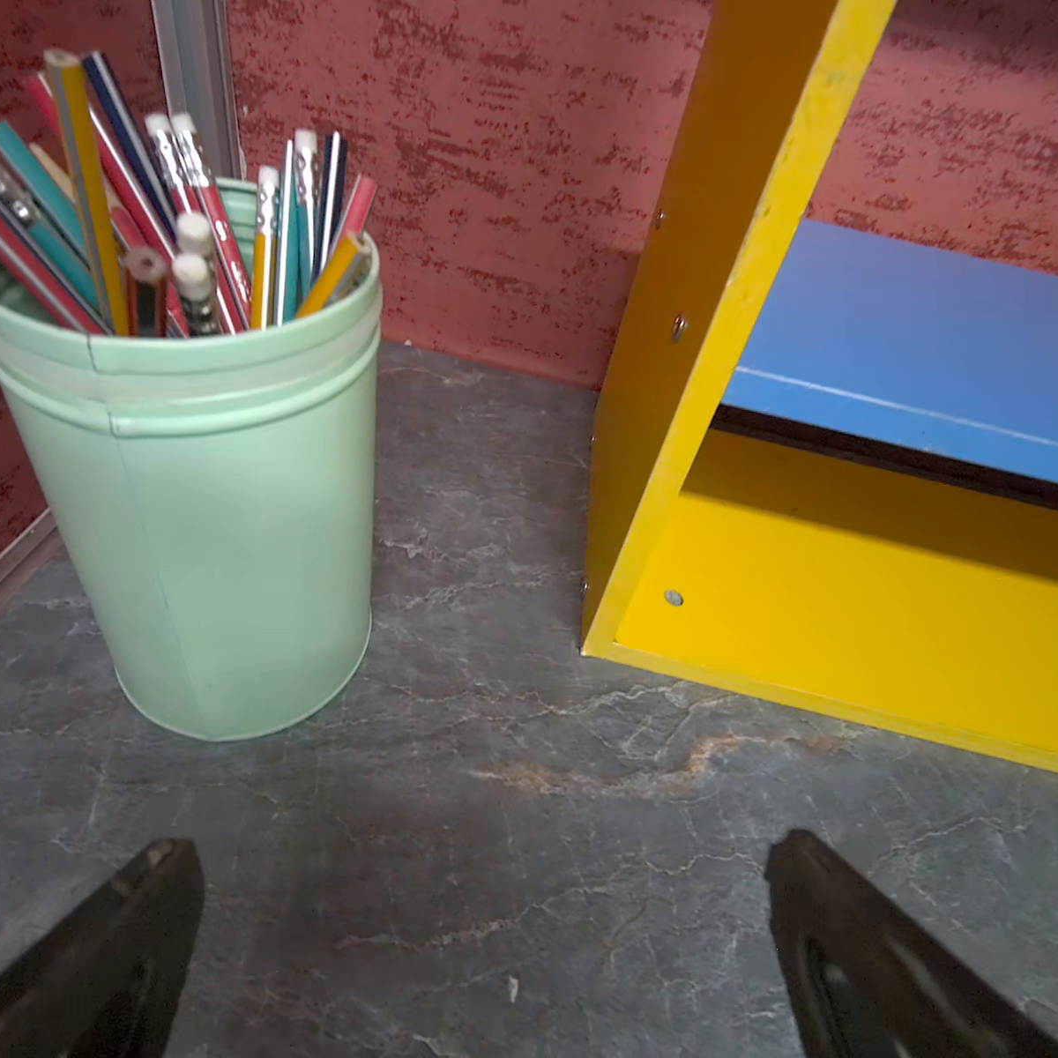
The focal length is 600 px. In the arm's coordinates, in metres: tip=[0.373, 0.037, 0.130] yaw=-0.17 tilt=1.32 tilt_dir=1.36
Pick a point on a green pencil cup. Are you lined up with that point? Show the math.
Green pencil cup: pixel (228, 513)
Going straight down, the gripper lands at: (416, 1041)
Gap right in the image: about -0.067 m
Gap up in the image: about 0.083 m
Image right, in the arm's axes = (cos(yaw), sin(yaw)) = (cos(-0.17), sin(-0.17)) = (0.986, -0.169)
Image up, in the arm's axes = (-sin(yaw), cos(yaw)) = (0.169, 0.986)
Move = gap right * image right + gap up * image up = -0.067 * (0.986, -0.169) + 0.083 * (0.169, 0.986) = (-0.052, 0.093) m
New position = tip + move = (0.373, 0.037) + (-0.052, 0.093) = (0.321, 0.130) m
Distance to move = sqrt((-0.052)^2 + 0.093^2) = 0.107 m
Lined up (within 0.02 m)? 0.107 >= 0.02, so no
